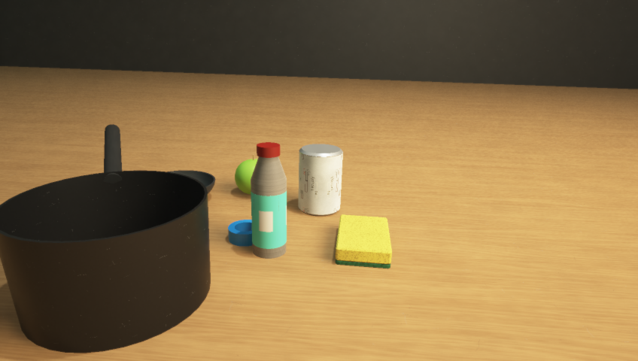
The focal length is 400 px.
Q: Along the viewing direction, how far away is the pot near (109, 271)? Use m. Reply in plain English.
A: Measured from the camera, the pot near (109, 271) is 0.349 m away.
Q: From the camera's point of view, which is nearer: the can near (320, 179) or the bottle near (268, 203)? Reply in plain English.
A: Of the can near (320, 179) and the bottle near (268, 203), the lower depth value goes to the bottle.
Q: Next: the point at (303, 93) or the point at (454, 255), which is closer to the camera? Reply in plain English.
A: Of the point at (303, 93) and the point at (454, 255), the shallower in depth is the point at (454, 255).
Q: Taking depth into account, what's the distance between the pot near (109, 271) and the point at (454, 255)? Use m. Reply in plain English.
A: The pot near (109, 271) and the point at (454, 255) sit about 0.433 m from each other.
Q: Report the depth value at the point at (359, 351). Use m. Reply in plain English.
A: The distance between the lens and the point at (359, 351) is 0.382 m.
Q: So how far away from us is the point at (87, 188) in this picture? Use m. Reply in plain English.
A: The range from the camera to the point at (87, 188) is 0.496 m.
